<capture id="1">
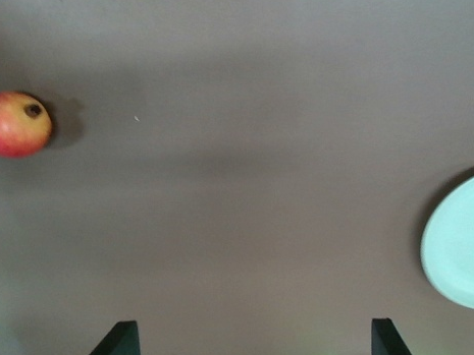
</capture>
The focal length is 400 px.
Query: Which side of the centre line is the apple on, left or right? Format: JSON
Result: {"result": "left"}
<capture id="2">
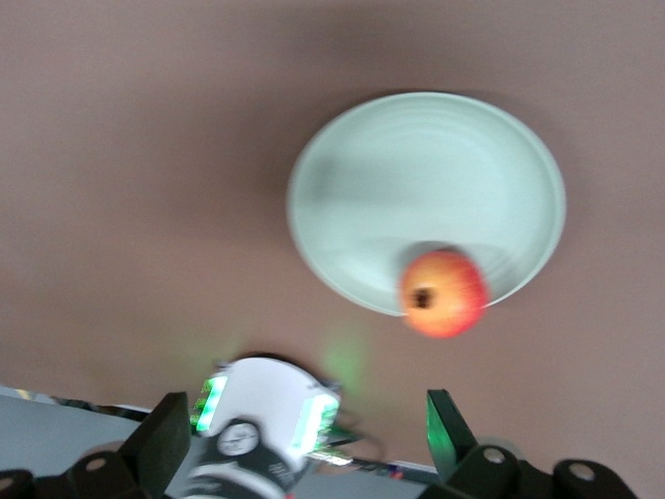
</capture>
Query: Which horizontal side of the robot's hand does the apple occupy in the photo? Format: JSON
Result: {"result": "right"}
